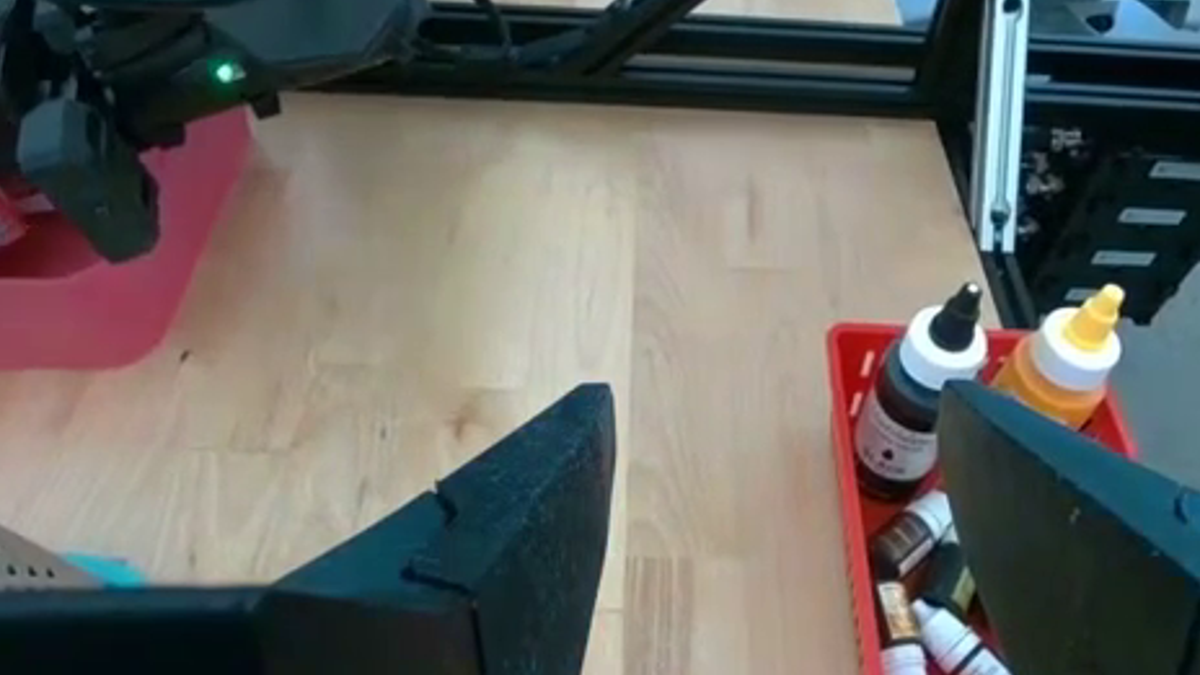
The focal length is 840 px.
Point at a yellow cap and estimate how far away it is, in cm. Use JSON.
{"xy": [1092, 321], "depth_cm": 28.1}
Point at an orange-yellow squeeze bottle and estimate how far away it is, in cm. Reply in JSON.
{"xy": [1053, 373], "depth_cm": 29.3}
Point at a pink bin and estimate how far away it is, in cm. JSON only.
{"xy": [53, 309], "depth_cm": 32.3}
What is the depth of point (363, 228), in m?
0.43
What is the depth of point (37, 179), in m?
0.28
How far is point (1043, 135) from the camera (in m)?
0.55
